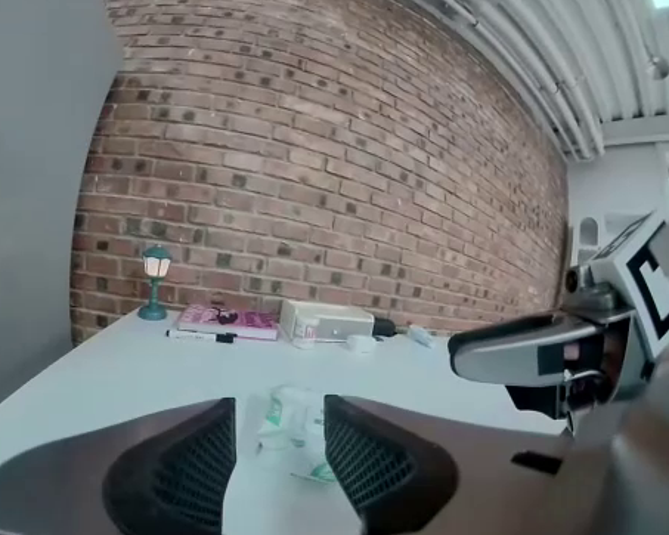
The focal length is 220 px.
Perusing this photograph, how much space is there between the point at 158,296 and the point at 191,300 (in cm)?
9.6

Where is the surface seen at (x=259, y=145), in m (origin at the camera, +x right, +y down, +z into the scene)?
(-0.205, -0.364, 0.595)

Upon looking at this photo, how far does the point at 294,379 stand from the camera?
13.74 inches

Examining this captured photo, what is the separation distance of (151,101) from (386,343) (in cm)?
102.2

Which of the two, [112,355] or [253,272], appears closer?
[112,355]

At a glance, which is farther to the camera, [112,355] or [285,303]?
[285,303]

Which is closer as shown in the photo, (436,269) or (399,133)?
(399,133)

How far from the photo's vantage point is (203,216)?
1.770 ft

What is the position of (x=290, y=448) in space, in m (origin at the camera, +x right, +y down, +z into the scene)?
(-0.034, 0.168, 0.165)

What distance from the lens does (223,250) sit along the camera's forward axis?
572 mm

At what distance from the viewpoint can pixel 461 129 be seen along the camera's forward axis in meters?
0.989

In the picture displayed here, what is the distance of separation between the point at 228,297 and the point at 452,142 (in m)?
1.144

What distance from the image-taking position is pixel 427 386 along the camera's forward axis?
42.7 centimetres

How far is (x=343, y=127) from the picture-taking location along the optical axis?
27.96 inches

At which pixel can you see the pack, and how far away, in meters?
(293, 417), 0.203 meters

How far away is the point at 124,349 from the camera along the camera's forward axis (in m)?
0.258

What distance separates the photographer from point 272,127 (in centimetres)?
60.8

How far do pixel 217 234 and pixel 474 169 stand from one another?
119.8 centimetres
